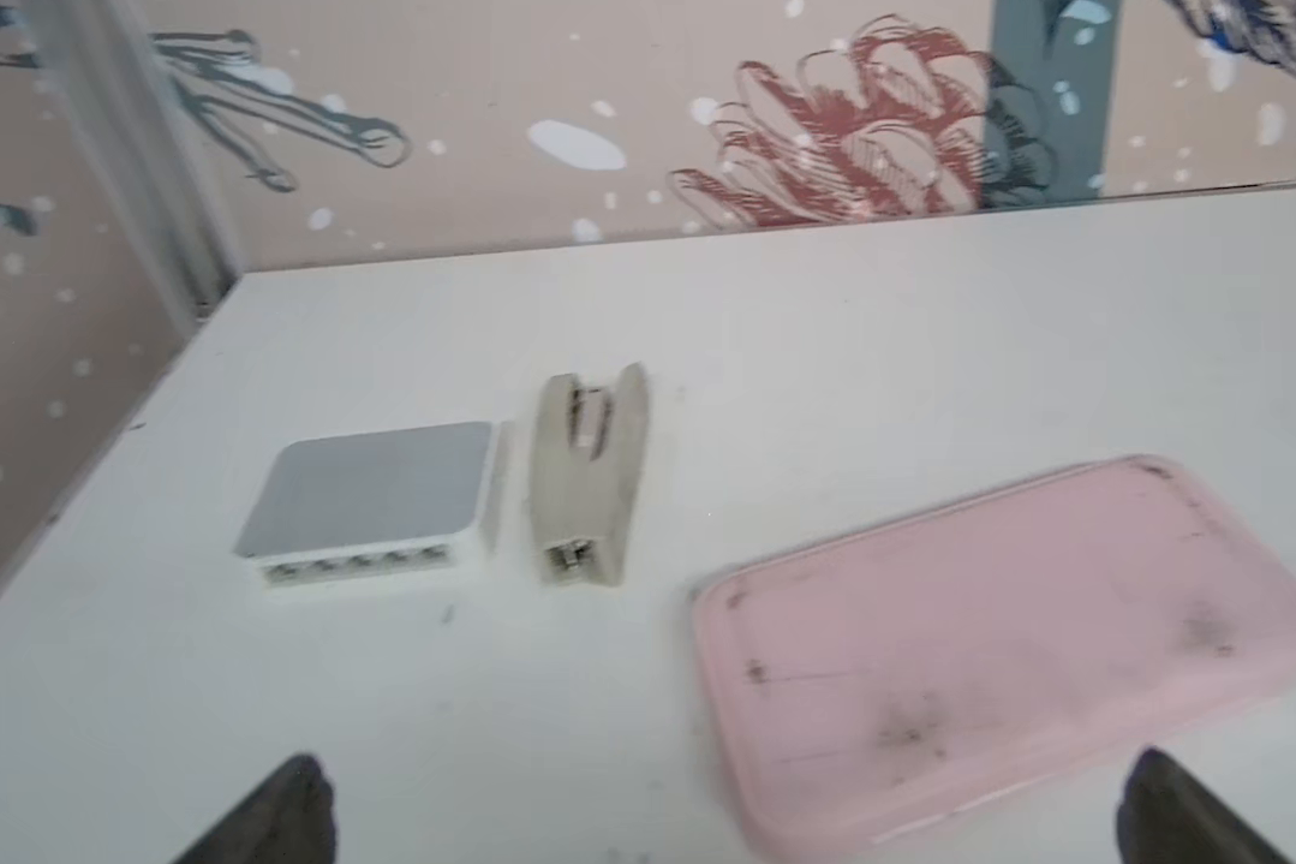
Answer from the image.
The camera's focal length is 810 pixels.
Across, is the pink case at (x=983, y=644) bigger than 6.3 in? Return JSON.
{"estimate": false}
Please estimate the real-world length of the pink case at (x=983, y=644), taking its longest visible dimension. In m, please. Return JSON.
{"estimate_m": 0.200}
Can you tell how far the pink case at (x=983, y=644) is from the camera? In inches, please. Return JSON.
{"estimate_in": 10.4}
